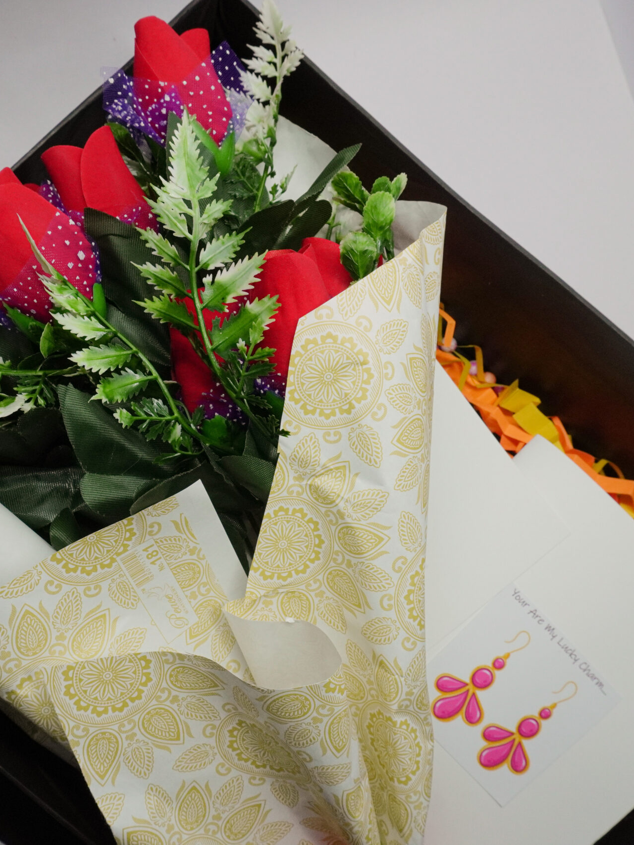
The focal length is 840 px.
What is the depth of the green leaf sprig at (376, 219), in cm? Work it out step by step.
Endpoints: (383, 191), (380, 245)
True size ≈ 2.5 cm
Size in the image = √((383 − 380)² + (245 − 191)²) = 54 px
Depth = focal length × true size ÷ size in the image = 840 × 2.5 ÷ 54 = 38.9 cm
